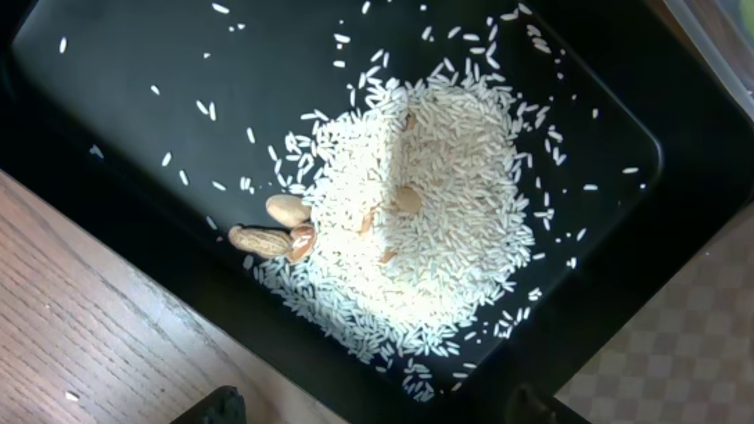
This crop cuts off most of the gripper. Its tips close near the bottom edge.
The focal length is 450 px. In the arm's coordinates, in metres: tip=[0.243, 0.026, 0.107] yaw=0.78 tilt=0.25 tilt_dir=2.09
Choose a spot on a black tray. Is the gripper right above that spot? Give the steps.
Black tray: at (672, 129)
Going straight down, the gripper lands at: (354, 271)
Gap right in the picture ≈ 0.135 m
Gap up in the picture ≈ 0.064 m
Picture right, in the arm's axes = (cos(yaw), sin(yaw)) = (cos(0.78), sin(0.78)) = (0.711, 0.703)
Picture up, in the arm's axes = (-sin(yaw), cos(yaw)) = (-0.703, 0.711)
Move = gap right × picture right + gap up × picture up = 0.135 × (0.711, 0.703) + 0.064 × (-0.703, 0.711) = (0.051, 0.140) m
Target = tip + move = (0.243, 0.026) + (0.051, 0.140) = (0.294, 0.166) m
Length of the move = √(0.051² + 0.140²) = 0.149 m
Lined up (within 0.02 m)? 0.149 ≥ 0.02, so no
